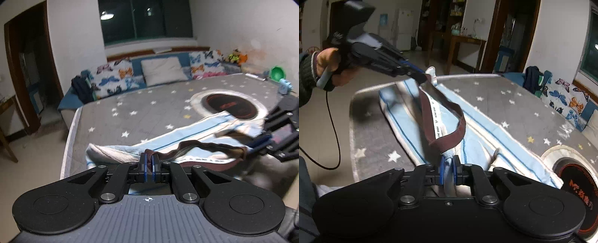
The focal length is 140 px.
**Question:** How far away from the viewer does the spot at pixel (x=148, y=130) sit? Give it in feet.
**Answer:** 1.3 ft

**Question:** what is distance of the grey star-patterned table cover @ (x=131, y=119) to the camera
Give it in feet.
**Answer:** 1.5 ft

**Question:** Find the distance between the spot at pixel (x=78, y=84) and the camera. Give it in feet.
**Answer:** 4.1 ft

**Question:** What's the as-the-crow-flies distance from the grey star-patterned table cover @ (x=131, y=119) to the round black induction hob @ (x=232, y=105)? Give it in feet.
**Answer:** 1.3 ft

**Question:** How far off is the round black induction hob @ (x=232, y=105) from whoever took this picture? Give it in feet.
**Answer:** 1.5 ft

**Question:** which one closer to camera, the spot at pixel (x=39, y=117) or the spot at pixel (x=166, y=175)?
**Answer:** The spot at pixel (x=166, y=175)

**Question:** Tell me by how much the spot at pixel (x=180, y=40) is farther from the camera than the spot at pixel (x=50, y=142). Give it in feet.
**Answer:** 3.3 ft

**Question:** How far does the spot at pixel (x=125, y=43) lie from the point of view of this shot? Give it in feet.
**Answer:** 7.6 ft

